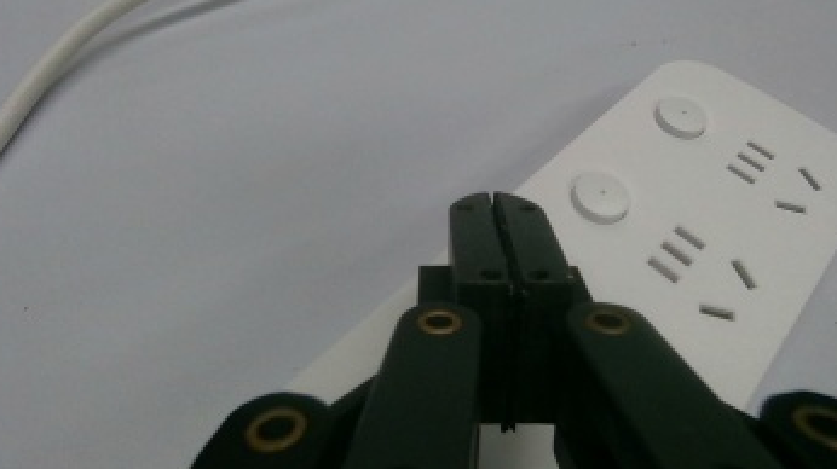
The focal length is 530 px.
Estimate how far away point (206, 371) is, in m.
0.13
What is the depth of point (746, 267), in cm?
12.3
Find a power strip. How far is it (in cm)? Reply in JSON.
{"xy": [700, 197], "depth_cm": 13.5}
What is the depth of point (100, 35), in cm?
20.1
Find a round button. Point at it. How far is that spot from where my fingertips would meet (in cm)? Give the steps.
Where the fingertips would meet: at (482, 243), depth: about 11.4 cm
Round button: at (598, 194), depth: about 13.0 cm
Ahead = object depth - fingertip depth = 13.0 - 11.4 = 1.6 cm
Right of the fingertips: about 3.0 cm
Down from the fingertips: about -1.1 cm
Distance = sqrt(ahead^2 + right^2 + down^2) = sqrt(1.6^2 + 3.0^2 + (-1.1)^2) = 3.6 cm
